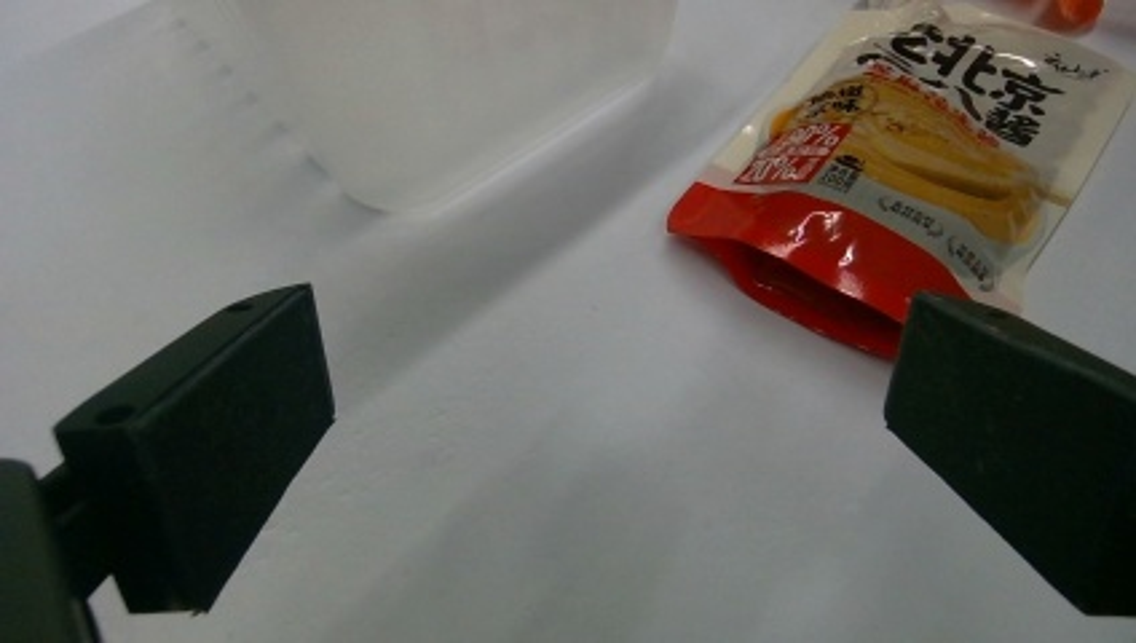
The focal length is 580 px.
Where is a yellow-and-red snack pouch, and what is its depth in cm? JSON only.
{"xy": [912, 162], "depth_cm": 16.1}
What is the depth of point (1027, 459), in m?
0.07
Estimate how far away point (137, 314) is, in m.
0.17
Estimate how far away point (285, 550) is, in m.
0.13
